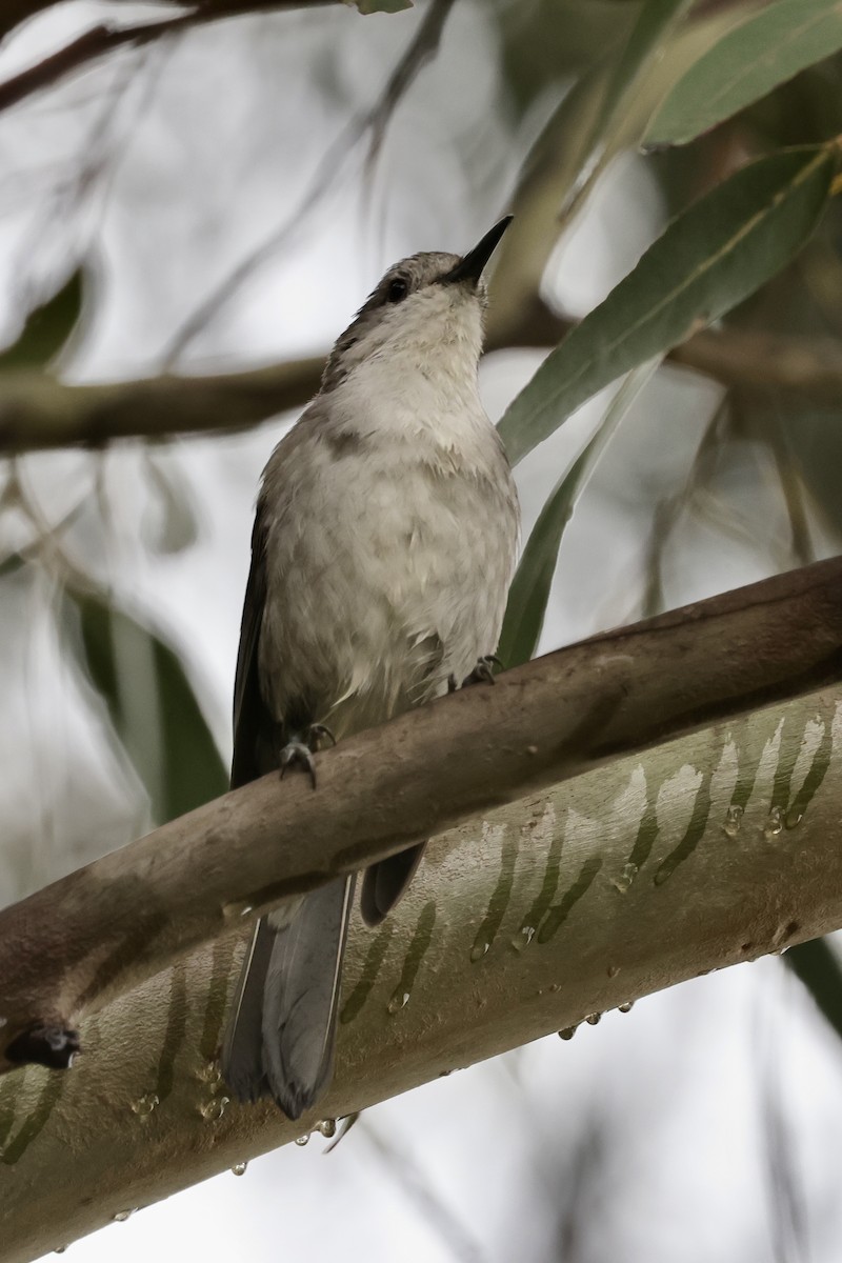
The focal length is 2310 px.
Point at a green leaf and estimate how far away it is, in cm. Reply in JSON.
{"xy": [553, 529], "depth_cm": 51.8}
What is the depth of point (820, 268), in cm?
82.3
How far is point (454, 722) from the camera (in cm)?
44.1
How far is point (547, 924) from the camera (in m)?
0.499
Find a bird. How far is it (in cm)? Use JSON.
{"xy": [366, 614], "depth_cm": 60.8}
